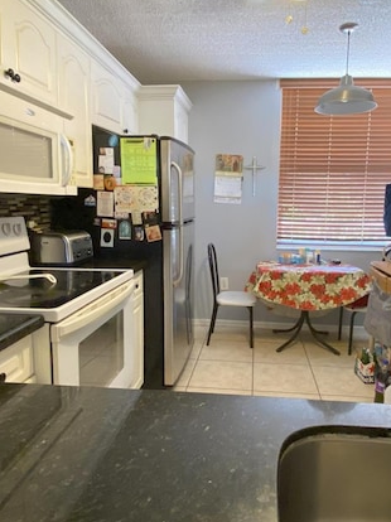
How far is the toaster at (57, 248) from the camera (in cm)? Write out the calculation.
Opposite edges: (30, 249), (93, 249)
True size ≈ 36.6 cm
Size in pixels = 93 - 30 = 63 px
Focal length ≈ 390 px
Depth = focal length * true size / size in pixels = 390 * 36.6 / 63 = 226.6 cm
